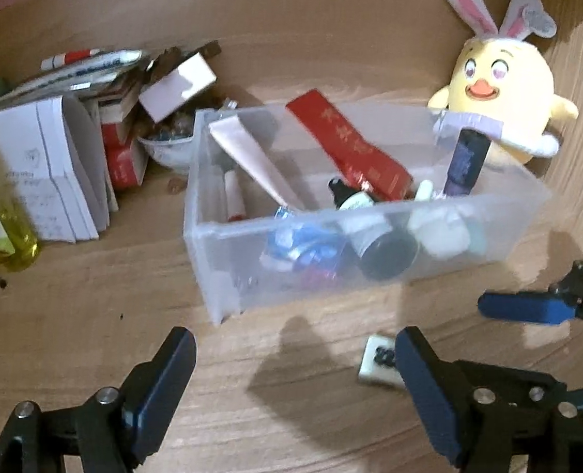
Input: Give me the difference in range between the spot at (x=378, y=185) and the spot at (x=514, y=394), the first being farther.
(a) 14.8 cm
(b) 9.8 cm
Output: a
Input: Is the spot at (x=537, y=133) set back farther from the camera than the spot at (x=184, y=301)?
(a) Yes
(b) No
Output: a
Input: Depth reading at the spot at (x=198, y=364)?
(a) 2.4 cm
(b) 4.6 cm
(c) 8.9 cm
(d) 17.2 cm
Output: d
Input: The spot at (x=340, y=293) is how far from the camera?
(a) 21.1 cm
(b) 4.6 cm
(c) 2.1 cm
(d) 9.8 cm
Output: a
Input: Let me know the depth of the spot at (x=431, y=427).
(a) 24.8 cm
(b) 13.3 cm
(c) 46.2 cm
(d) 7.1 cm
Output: d
